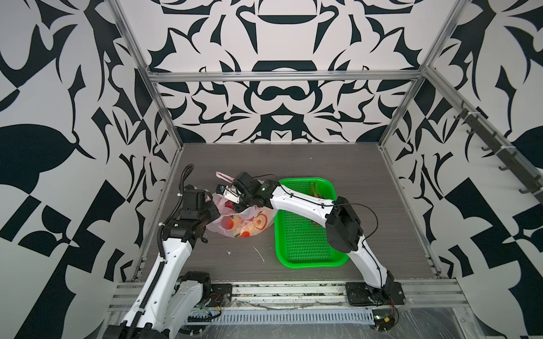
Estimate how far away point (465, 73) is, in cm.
75.4
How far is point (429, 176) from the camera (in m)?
0.925
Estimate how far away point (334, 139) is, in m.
1.275
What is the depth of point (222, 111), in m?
1.128
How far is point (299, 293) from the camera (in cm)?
76.7
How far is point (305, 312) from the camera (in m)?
0.727
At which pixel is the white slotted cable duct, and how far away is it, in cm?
(223, 316), 71.7 cm
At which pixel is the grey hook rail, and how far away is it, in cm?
(512, 162), 56.0 cm
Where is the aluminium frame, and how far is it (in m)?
(436, 291), 0.779 m
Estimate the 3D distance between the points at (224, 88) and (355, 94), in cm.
63.8
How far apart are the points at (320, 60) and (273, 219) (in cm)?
70.4
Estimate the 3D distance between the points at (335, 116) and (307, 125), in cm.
15.6
